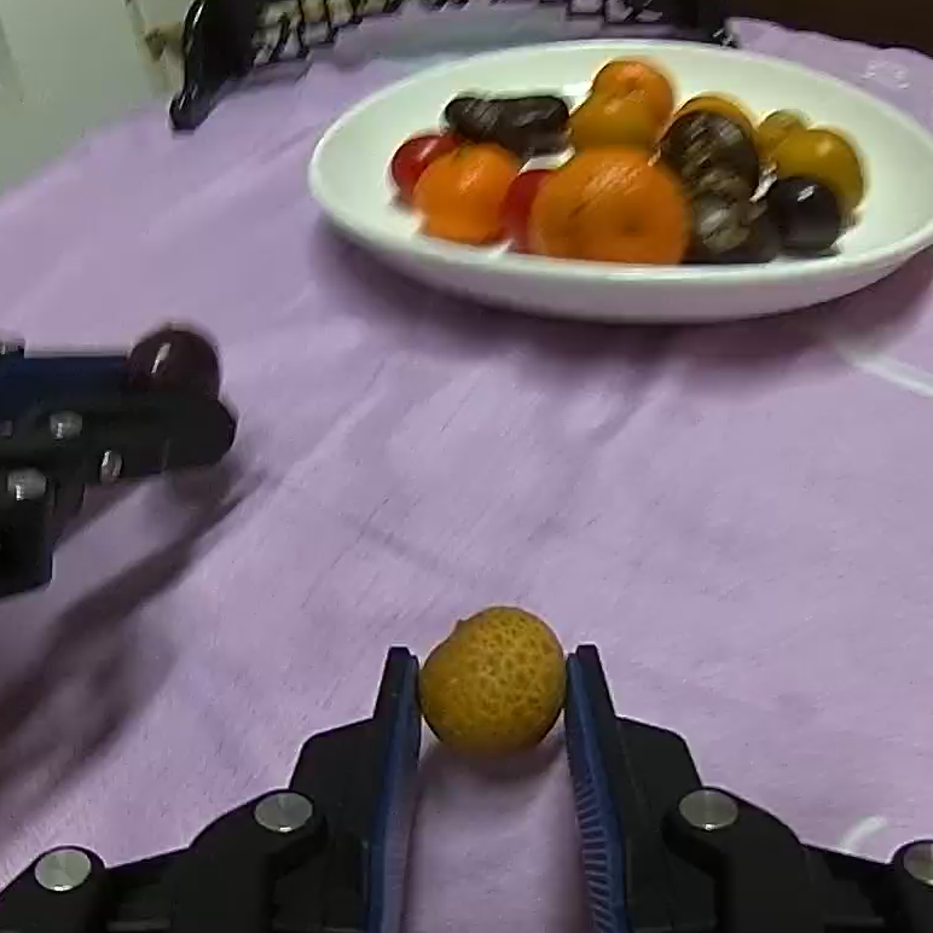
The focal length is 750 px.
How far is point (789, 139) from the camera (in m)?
0.243
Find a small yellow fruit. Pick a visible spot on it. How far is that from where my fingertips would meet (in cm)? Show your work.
Where the fingertips would meet: at (504, 686), depth ≈ 12.9 cm
Small yellow fruit: at (494, 679), depth ≈ 11.4 cm
Forward = object depth - fingertip depth = 11.4 - 12.9 = -1.5 cm
Right of the fingertips ≈ -0.2 cm
Down from the fingertips ≈ -0.5 cm
Straight-line distance = √(forward² + right² + down²) = √((-1.5)² + (-0.2)² + (-0.5)²) = 1.6 cm
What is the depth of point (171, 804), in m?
0.133
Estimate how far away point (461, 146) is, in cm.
26.8
